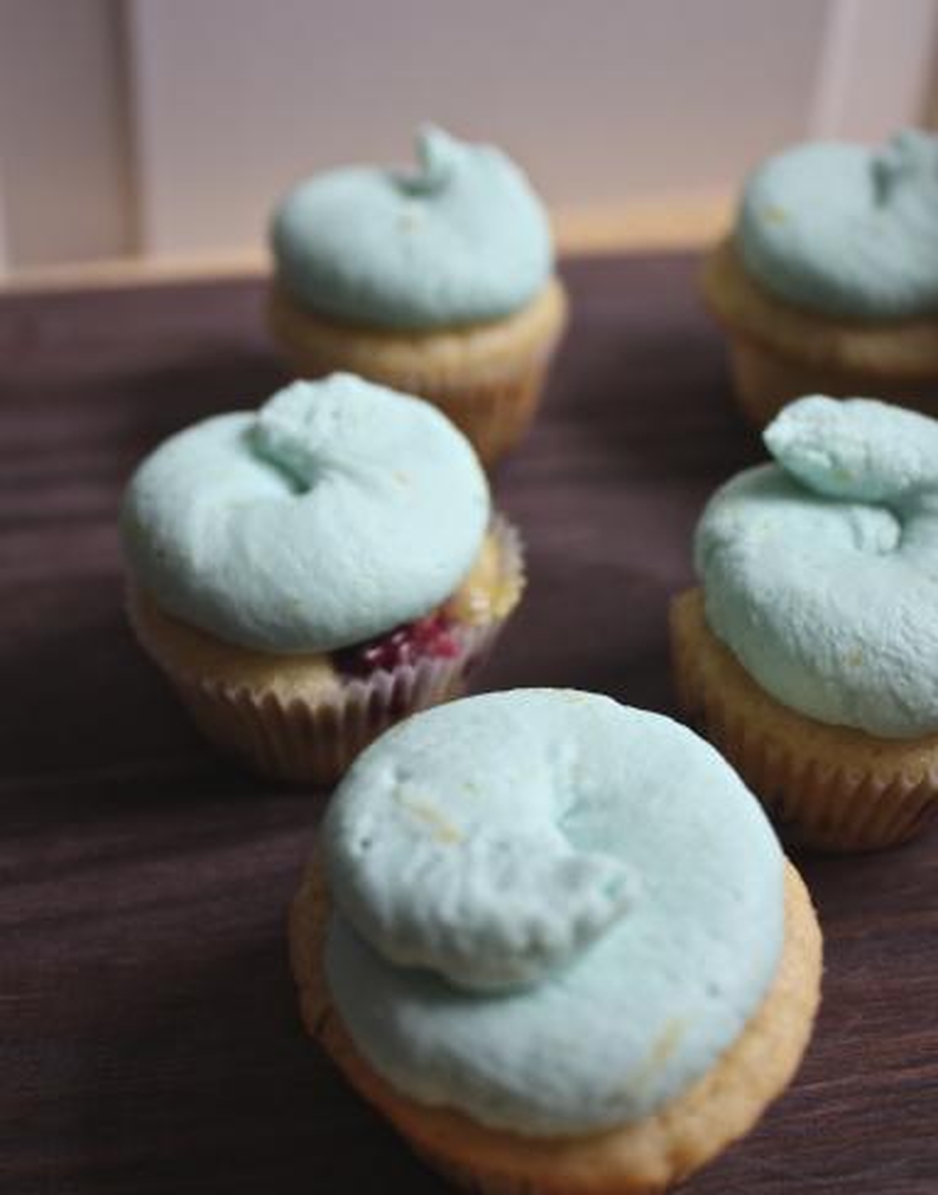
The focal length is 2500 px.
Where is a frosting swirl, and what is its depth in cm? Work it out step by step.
Position in the image: (549, 907)
Edges: (329, 882), (780, 936)
Span in pixels = sqrt((780 - 329)^2 + (936 - 882)^2) = 454 px
Real span: about 6.4 cm
Depth = focal length * real span / span in pixels = 2500 * 6.4 / 454 = 35.2 cm
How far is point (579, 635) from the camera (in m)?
0.468
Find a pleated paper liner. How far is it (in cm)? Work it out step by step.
Position in the image: (309, 708)
Edges: (187, 708), (491, 650)
Span in pixels = sqrt((491 - 187)^2 + (708 - 650)^2) = 309 px
Real span: about 5.3 cm
Depth = focal length * real span / span in pixels = 2500 * 5.3 / 309 = 42.9 cm
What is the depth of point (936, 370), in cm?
48.8
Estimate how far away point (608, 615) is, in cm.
47.3
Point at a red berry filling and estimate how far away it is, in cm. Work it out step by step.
Position in the image: (400, 647)
Edges: (336, 664), (451, 633)
Span in pixels = sqrt((451 - 336)^2 + (664 - 633)^2) = 119 px
Real span: about 2.0 cm
Depth = focal length * real span / span in pixels = 2500 * 2.0 / 119 = 42.0 cm
